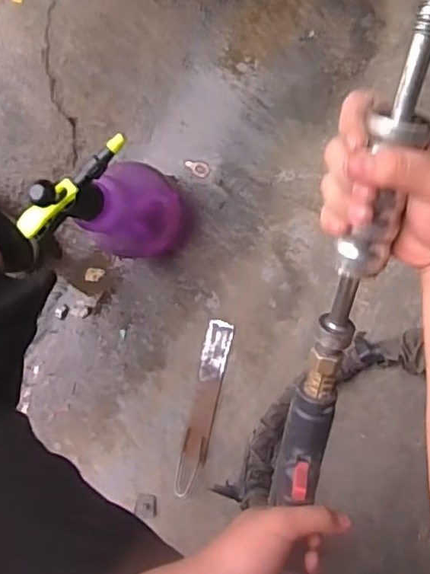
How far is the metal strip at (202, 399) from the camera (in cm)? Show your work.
Endpoints: (222, 321), (183, 499)
Real size ≈ 26.8 cm
Apparent size = √((222 − 183)² + (499 − 321)²) = 182 px
Focal length ≈ 570 px
Distance from the camera = focal length × real size / apparent size = 570 × 26.8 / 182 = 83.9 cm
